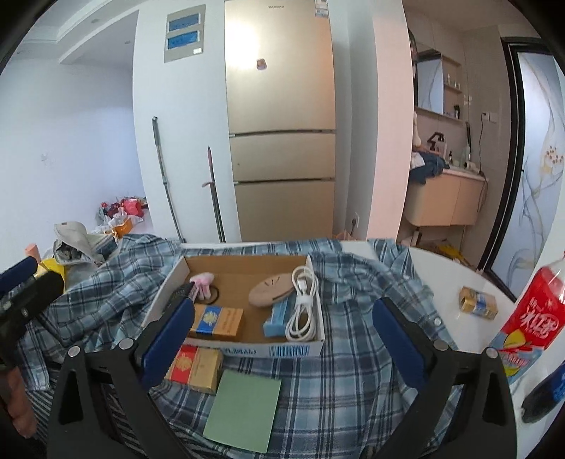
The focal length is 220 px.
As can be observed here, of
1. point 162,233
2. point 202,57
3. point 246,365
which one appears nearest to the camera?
point 246,365

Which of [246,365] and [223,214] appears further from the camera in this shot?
[223,214]

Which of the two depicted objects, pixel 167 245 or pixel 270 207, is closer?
pixel 167 245

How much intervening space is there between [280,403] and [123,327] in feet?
0.831

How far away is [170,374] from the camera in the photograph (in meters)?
0.193

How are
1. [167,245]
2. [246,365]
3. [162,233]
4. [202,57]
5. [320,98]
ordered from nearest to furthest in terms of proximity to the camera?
[246,365] < [167,245] < [320,98] < [202,57] < [162,233]

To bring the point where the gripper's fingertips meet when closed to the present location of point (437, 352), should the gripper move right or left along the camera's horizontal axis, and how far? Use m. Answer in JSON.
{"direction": "right", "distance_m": 0.057}

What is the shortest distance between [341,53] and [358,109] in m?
0.494

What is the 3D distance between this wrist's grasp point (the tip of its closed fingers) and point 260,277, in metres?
0.270

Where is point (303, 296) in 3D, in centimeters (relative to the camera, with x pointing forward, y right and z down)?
(27.9, 2.8, 8.0)

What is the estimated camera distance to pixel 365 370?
221mm

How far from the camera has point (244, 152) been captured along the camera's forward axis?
3.280 ft

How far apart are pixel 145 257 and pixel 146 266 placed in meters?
0.032

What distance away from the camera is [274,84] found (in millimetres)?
835

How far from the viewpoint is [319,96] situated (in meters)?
0.866

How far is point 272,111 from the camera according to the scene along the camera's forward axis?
2.966 feet

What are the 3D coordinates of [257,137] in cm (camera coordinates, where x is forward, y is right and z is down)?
(96.4, -11.5, -47.4)

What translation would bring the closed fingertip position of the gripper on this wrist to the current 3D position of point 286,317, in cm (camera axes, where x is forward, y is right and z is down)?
(14.4, 0.5, 7.2)

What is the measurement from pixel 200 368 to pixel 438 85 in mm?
2220

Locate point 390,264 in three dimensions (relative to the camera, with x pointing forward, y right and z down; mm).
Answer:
(397, 219, 59)

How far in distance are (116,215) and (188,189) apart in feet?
4.668

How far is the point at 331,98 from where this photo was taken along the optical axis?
87.0 centimetres

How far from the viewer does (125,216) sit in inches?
87.11

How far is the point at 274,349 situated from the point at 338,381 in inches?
3.52

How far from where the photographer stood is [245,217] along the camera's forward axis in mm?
1166

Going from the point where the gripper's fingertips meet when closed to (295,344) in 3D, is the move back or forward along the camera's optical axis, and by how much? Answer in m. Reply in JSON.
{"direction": "forward", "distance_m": 0.099}

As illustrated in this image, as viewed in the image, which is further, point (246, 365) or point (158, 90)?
point (158, 90)
